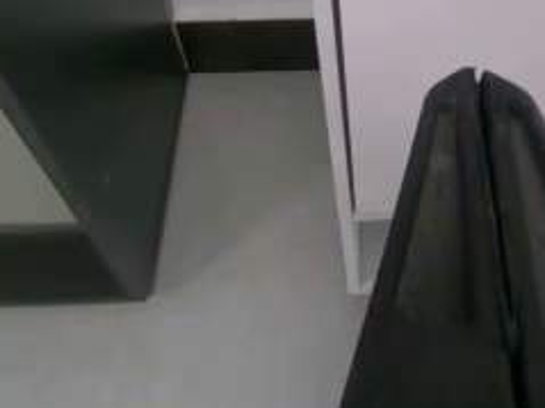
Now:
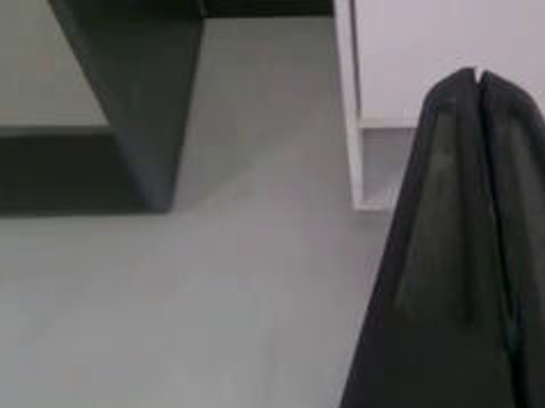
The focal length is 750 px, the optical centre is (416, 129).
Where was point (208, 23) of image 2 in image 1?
[192, 78]
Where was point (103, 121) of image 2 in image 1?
[73, 216]
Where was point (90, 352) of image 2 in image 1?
out of view
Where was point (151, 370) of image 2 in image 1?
out of view
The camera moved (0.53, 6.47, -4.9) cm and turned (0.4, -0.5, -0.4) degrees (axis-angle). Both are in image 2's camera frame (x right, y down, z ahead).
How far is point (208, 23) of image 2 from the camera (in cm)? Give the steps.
In image 1: (192, 78)
Lens distortion: small
Without the rotation = (192, 78) rotated by (-0.4, 0.5, 0.4) degrees = (200, 82)
Parallax in y = 82 − 23 = 59 px
Pixels from centre = 82 − 129 = -47 px
Depth = (focal length × move down − pixels from centre × move ahead) / parallax = (750 × 6.47 − (-47) × (-4.9)) / 59 = (4852.5 − 230.3) / 59 = 4622.2 / 59 = 78.3 cm
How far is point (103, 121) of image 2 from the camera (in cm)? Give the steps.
In image 1: (73, 216)
Lens distortion: small
Without the rotation = (73, 216) rotated by (-0.4, 0.5, 0.4) degrees = (80, 219)
Parallax in y = 219 − 121 = 98 px
Pixels from centre = 219 − 129 = 90 px
Depth = (focal length × move down − pixels from centre × move ahead) / parallax = (750 × 6.47 − 90 × (-4.9)) / 98 = (4852.5 − (-441)) / 98 = 5293.5 / 98 = 54.0 cm
